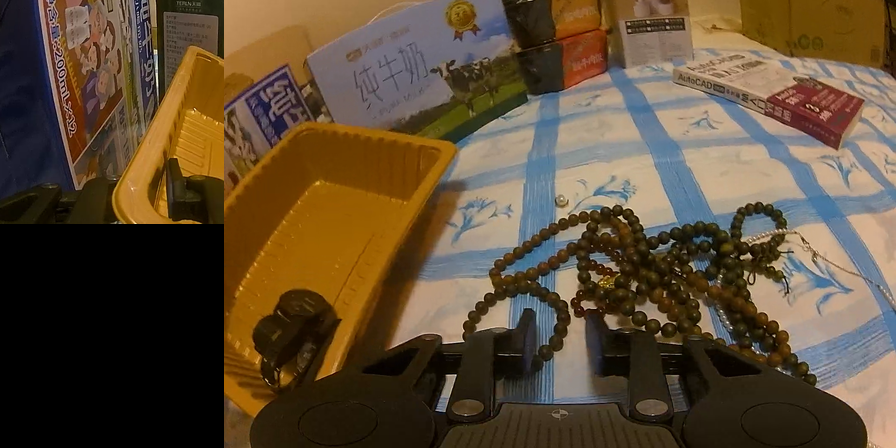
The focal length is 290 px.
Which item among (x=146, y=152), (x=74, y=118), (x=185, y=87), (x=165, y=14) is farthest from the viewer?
(x=165, y=14)

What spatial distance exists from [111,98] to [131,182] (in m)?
0.131

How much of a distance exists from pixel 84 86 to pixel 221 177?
14.4 cm

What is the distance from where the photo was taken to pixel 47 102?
0.522 feet

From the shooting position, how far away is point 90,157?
20.7 centimetres

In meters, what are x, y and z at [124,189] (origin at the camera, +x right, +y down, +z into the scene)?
(0.004, 0.032, 0.116)

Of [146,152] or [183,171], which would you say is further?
[183,171]

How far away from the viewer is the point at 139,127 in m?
0.338

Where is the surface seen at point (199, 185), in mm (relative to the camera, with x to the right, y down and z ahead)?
(32, 28, 103)

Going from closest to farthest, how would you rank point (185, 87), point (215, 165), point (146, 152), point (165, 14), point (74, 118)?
1. point (146, 152)
2. point (74, 118)
3. point (185, 87)
4. point (215, 165)
5. point (165, 14)

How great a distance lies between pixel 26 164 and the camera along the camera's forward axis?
186 millimetres

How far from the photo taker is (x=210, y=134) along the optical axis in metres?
0.298

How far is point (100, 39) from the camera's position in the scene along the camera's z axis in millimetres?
218

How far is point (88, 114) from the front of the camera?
0.665 feet

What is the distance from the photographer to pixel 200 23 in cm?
34.1

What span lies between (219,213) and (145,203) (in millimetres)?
43

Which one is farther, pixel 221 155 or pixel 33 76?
pixel 221 155

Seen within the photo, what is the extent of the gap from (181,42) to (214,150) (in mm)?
168

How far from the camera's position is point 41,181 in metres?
0.187

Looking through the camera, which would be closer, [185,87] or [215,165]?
[185,87]

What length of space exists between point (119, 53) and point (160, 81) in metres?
0.184

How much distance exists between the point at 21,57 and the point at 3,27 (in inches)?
0.77

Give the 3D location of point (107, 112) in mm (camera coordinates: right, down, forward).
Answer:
(-4, 0, 238)
